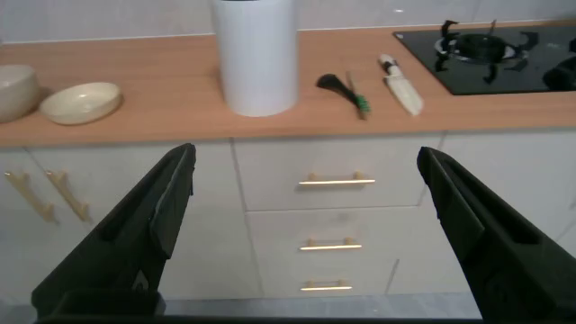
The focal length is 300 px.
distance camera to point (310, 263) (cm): 72.5
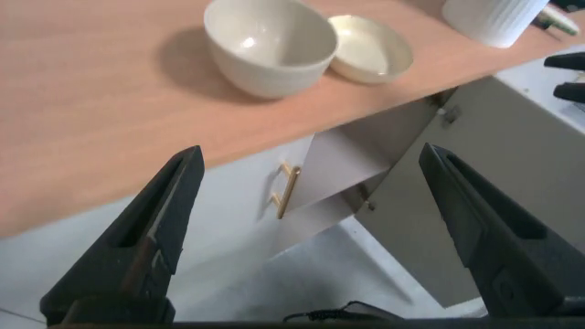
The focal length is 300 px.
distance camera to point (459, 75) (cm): 45.8
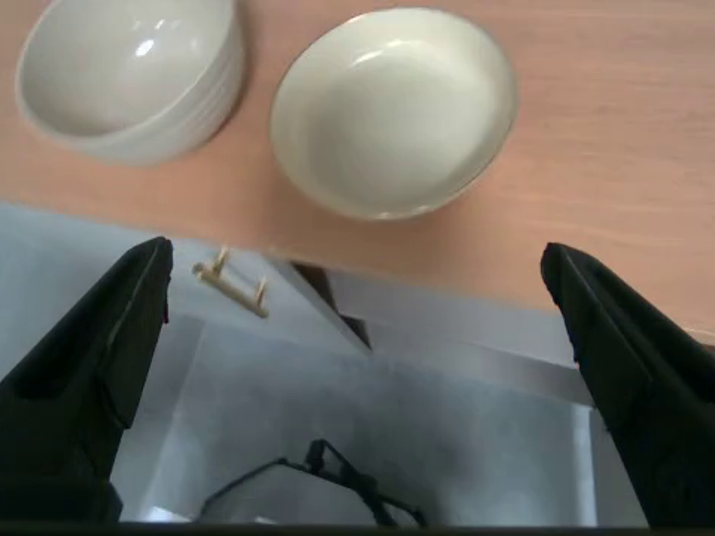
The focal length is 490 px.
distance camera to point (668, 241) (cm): 25.7
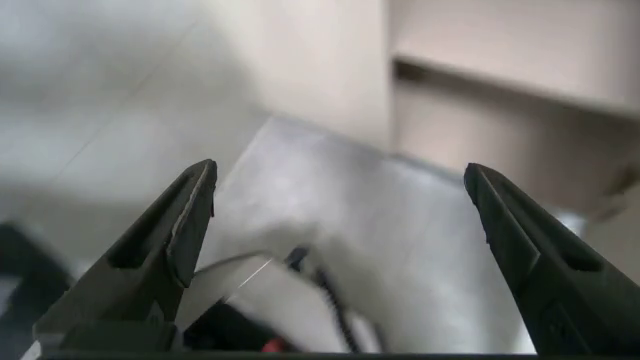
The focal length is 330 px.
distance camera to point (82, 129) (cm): 58.8
